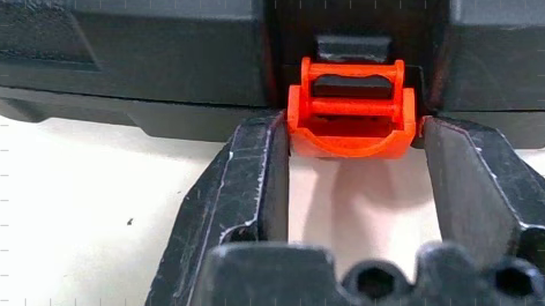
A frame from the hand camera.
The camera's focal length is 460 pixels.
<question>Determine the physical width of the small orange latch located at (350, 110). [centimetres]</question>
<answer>roughly 2.7 cm</answer>
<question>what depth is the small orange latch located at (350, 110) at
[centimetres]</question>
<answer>roughly 10.0 cm</answer>
